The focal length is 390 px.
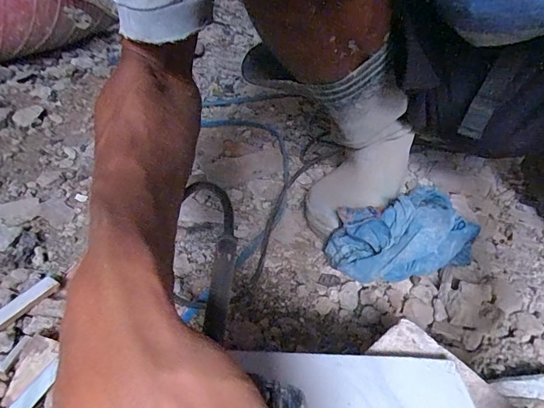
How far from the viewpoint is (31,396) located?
301 mm

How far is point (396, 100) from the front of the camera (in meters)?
0.423

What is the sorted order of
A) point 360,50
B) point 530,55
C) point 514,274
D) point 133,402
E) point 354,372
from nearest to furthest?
point 133,402 → point 354,372 → point 360,50 → point 530,55 → point 514,274

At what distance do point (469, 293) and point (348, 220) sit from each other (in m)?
0.148

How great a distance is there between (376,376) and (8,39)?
3.008ft

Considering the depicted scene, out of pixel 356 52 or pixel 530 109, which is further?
pixel 530 109

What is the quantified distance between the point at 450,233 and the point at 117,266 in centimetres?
36.3

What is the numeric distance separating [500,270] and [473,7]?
1.133 feet

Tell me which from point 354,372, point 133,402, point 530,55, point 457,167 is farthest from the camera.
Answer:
point 457,167

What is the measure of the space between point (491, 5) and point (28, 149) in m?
0.637

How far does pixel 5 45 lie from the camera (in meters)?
0.790

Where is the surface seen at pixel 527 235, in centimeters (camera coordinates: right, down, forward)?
(36.5, 4.5, 55.3)

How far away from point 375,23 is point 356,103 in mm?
91

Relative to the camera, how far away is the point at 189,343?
0.128m

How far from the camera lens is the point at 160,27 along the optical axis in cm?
26.3

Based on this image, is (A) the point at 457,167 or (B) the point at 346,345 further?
(A) the point at 457,167

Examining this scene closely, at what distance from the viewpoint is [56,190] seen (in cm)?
53.5

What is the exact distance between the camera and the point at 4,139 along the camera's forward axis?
620 millimetres

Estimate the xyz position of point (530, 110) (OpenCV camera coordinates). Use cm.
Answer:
(25.9, -9.4, 38.7)

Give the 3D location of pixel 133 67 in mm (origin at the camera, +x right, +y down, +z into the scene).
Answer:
(-105, -104, 294)

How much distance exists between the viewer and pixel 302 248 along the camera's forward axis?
1.560ft

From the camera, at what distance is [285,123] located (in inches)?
30.16

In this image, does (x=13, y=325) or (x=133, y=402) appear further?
(x=13, y=325)
